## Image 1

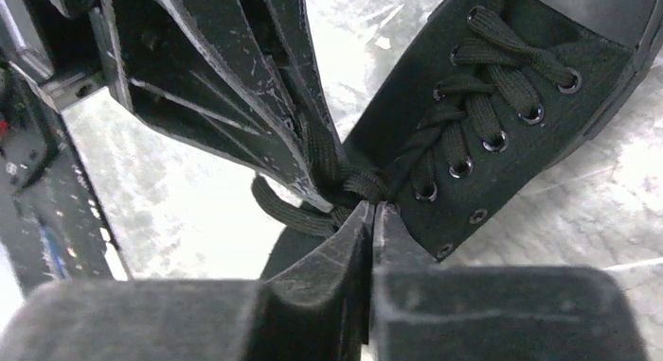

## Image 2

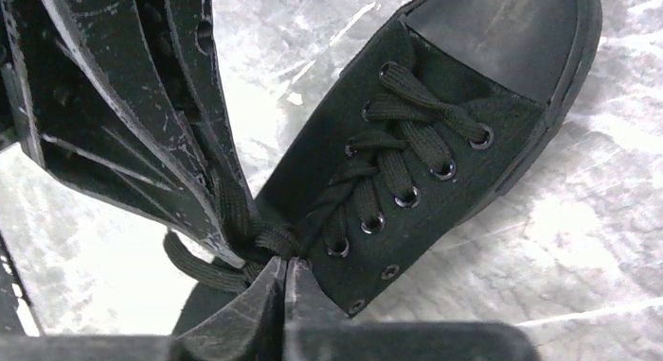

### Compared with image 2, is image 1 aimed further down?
yes

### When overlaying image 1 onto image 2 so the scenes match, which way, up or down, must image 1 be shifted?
down

